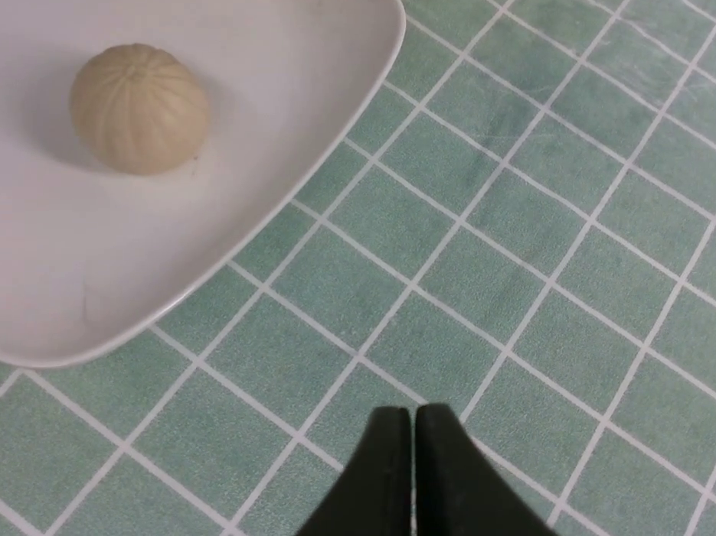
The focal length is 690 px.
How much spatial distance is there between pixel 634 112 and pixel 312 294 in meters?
0.193

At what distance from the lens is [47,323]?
266mm

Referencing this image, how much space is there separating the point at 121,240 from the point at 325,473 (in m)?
0.124

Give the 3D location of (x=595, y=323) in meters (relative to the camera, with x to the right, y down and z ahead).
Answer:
(0.104, 0.024, 0.300)

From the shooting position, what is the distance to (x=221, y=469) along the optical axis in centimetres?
25.9

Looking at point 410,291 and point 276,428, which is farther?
point 410,291

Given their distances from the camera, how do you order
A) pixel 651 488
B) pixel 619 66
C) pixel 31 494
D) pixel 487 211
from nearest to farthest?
1. pixel 31 494
2. pixel 651 488
3. pixel 487 211
4. pixel 619 66

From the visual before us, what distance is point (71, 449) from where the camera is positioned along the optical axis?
25.7 cm

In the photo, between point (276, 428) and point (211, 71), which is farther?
point (211, 71)

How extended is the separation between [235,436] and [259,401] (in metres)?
0.016

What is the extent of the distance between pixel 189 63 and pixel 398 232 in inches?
4.89

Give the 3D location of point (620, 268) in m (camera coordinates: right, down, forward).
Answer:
(0.120, 0.000, 0.313)

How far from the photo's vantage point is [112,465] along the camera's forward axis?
0.840ft

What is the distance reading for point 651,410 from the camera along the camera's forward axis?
0.939ft

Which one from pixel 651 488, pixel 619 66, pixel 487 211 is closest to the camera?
pixel 651 488

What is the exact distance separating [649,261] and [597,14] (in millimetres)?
148

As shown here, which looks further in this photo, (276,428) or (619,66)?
(619,66)

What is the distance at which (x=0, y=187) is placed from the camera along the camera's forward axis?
289 mm

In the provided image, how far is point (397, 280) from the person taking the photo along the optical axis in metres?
0.299

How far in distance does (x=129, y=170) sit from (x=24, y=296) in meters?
0.063

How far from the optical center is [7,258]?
27.7 centimetres

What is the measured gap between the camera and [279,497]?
0.257 m

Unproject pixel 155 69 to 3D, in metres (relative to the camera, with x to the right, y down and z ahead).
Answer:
(-0.077, -0.076, 0.272)
